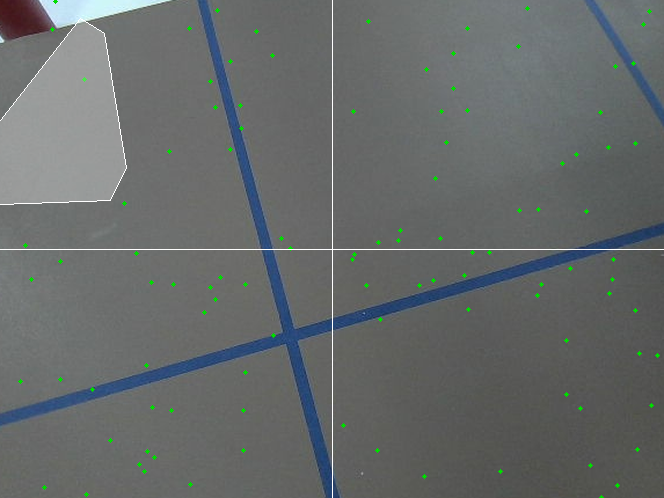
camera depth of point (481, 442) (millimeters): 424
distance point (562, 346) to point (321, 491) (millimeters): 225
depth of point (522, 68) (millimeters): 540
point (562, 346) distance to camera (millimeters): 448
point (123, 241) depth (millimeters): 482
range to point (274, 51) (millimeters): 550
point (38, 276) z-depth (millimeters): 472
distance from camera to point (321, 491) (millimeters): 413
